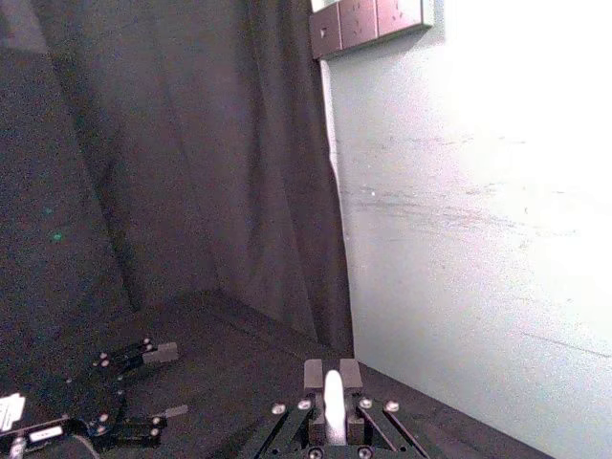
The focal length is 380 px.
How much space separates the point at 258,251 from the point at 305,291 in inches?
6.08

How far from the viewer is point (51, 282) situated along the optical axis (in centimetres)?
69.9

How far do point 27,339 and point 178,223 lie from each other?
349mm

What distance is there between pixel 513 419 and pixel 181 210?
2.592ft

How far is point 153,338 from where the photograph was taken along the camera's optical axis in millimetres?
687

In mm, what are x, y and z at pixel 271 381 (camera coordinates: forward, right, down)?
(523, -48, 210)

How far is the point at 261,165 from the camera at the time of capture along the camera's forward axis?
857mm

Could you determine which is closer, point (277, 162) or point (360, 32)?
point (360, 32)

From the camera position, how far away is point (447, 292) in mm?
756

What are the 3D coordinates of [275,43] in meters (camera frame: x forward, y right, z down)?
(0.799, -0.063, -0.398)

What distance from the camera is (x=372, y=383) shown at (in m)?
0.486

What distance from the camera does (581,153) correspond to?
53.5 centimetres

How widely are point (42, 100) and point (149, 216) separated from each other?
0.273 metres

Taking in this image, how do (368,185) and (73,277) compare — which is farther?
(368,185)

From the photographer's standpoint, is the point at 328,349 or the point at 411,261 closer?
the point at 328,349

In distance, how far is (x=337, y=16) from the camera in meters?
0.739

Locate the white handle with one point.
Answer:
(332,406)

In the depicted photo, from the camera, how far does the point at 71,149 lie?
67.5cm
